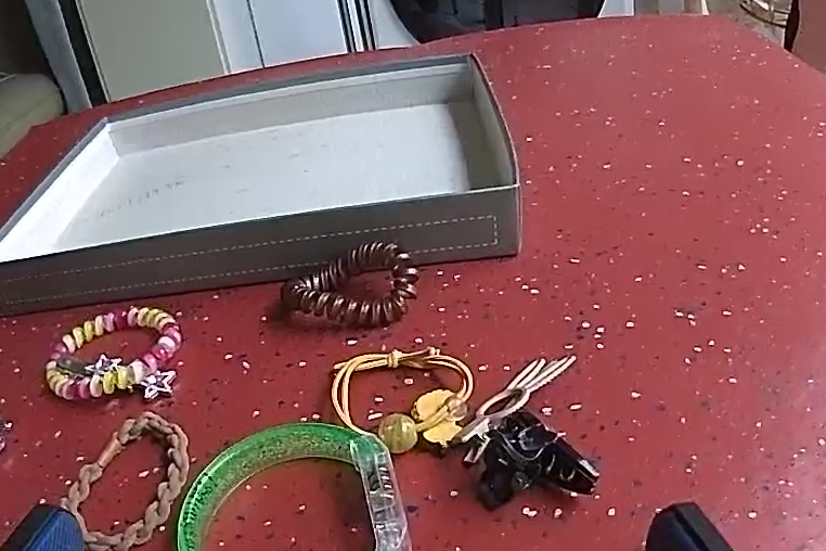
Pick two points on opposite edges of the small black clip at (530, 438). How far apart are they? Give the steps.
Actual span: about 2.4 cm
Edge pixels: (526, 411), (538, 484)
Span in the image = sqrt((538 - 526)^2 + (484 - 411)^2) = 74 px
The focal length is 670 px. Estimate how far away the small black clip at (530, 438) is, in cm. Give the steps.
Distance = focal length * actual span / span in the image = 670 * 2.4 / 74 = 21.7 cm
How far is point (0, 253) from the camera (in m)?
0.351
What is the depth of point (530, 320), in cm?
27.0
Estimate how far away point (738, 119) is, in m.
0.388
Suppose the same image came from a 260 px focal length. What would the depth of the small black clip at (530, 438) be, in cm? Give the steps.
Distance = focal length * actual span / span in the image = 260 * 2.4 / 74 = 8.4 cm
